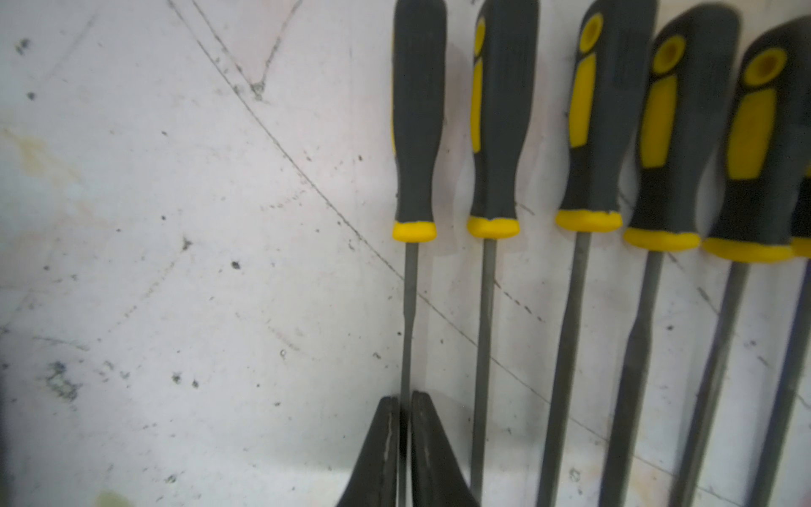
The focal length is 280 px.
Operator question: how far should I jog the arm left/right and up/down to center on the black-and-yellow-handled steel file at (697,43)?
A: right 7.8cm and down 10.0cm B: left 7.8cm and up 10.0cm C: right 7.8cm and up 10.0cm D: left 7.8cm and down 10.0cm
C
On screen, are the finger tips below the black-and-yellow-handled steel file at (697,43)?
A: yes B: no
A
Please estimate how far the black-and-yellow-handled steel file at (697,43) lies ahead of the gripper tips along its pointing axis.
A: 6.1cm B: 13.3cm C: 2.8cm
C
